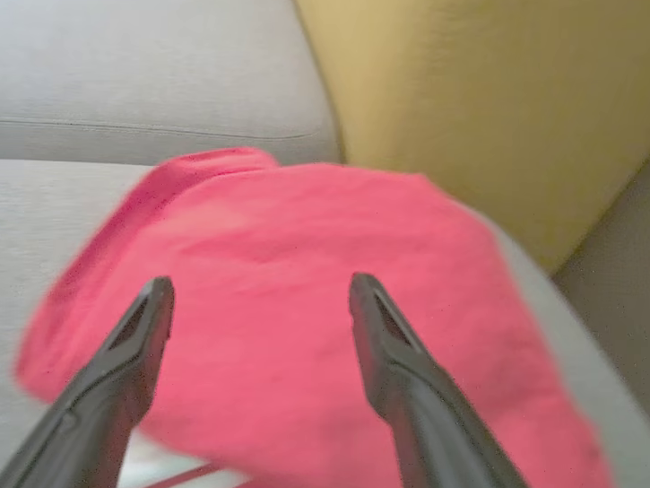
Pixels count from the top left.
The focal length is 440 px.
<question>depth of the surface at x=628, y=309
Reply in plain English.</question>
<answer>The surface at x=628, y=309 sits about 21.1 inches away.</answer>
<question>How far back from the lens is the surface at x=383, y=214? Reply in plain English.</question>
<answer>That's 8.3 inches.</answer>
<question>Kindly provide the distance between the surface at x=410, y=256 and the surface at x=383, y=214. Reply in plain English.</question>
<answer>Looks like 0.9 inches.</answer>
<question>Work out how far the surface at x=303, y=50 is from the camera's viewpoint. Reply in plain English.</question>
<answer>It's about 27.1 inches away.</answer>
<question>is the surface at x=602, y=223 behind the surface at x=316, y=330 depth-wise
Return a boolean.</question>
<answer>True</answer>
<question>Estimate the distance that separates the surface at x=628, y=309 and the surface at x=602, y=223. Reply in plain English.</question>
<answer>roughly 4.0 inches</answer>
